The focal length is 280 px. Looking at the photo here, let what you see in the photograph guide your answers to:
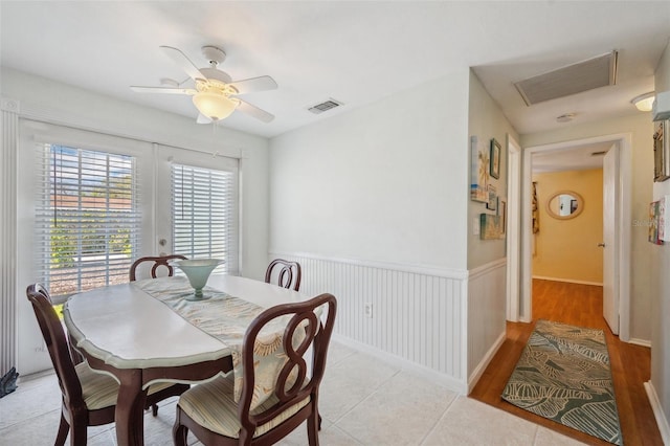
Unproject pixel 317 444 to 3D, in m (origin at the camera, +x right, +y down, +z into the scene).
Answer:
(-0.08, 1.07, 1.36)

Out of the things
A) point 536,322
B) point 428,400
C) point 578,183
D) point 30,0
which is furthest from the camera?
point 578,183

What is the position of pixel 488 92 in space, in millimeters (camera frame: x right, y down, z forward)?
(1323, -1125, 2441)

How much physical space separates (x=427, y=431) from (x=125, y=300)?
1.98 metres

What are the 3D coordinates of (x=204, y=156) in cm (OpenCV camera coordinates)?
(-150, -77, 326)

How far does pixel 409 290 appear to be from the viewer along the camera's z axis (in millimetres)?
2414

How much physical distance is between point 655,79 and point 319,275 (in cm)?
319

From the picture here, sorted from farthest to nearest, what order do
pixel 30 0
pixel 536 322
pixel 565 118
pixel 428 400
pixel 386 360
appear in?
pixel 536 322, pixel 565 118, pixel 386 360, pixel 428 400, pixel 30 0

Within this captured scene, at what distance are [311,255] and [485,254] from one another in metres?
1.78

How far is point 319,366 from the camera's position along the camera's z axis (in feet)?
4.34

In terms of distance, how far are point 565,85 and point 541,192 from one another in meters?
4.90

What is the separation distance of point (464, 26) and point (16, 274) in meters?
3.58

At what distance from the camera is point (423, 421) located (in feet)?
5.90

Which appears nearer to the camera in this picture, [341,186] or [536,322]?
[341,186]

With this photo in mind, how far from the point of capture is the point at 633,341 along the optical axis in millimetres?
2957

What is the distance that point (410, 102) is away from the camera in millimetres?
2414

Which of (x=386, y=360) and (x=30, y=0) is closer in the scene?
(x=30, y=0)

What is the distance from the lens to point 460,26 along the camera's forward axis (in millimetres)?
1645

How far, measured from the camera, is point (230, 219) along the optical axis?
3549 mm

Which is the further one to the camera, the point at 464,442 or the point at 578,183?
the point at 578,183

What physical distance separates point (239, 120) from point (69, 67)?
4.69ft

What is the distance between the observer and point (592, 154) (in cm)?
432

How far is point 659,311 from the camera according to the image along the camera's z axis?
6.15 ft
